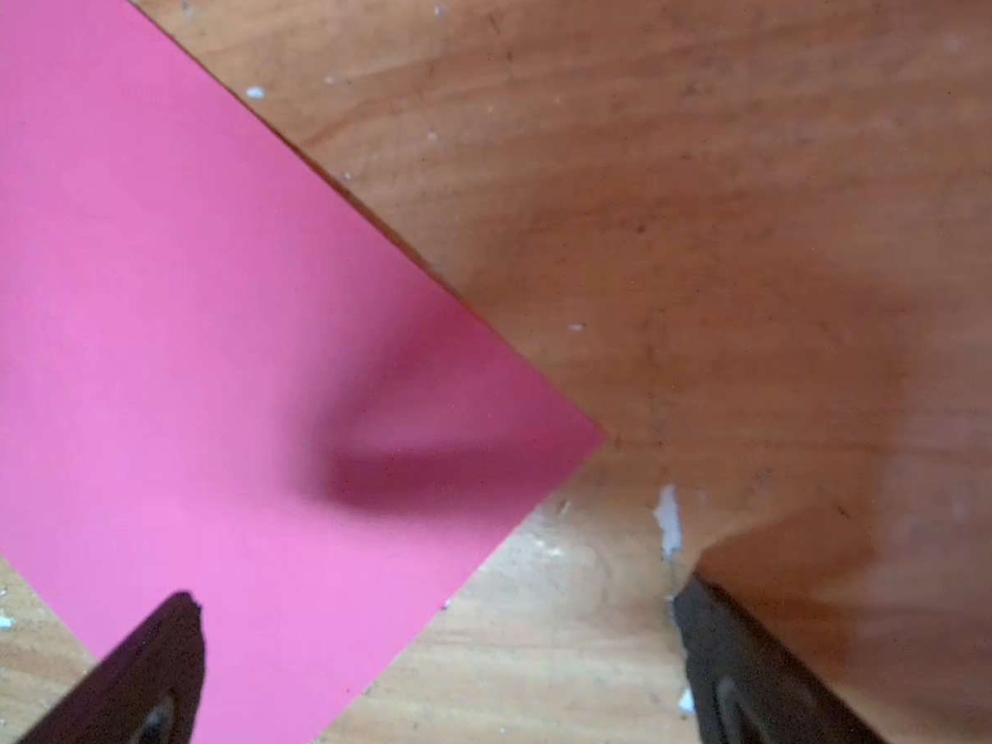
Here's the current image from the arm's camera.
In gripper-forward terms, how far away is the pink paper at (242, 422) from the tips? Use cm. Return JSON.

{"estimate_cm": 3.4}

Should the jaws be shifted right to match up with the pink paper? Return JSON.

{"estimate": false}

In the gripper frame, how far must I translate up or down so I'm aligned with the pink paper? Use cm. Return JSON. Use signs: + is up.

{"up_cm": 1.3}

